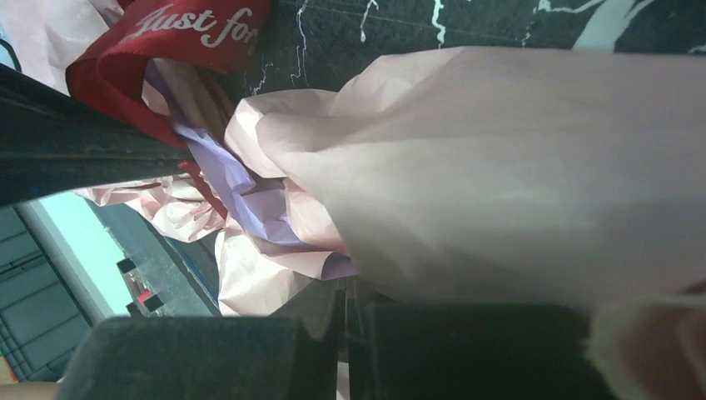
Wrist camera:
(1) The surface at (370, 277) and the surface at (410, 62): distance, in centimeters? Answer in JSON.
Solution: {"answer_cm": 5}
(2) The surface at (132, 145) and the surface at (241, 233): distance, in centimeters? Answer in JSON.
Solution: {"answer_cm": 5}
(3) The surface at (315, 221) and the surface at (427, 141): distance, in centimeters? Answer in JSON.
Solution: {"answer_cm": 5}
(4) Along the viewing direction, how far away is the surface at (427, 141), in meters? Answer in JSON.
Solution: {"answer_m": 0.07}
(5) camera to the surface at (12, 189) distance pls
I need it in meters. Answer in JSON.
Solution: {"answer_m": 0.10}
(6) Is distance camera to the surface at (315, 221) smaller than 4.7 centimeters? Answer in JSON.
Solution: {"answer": false}
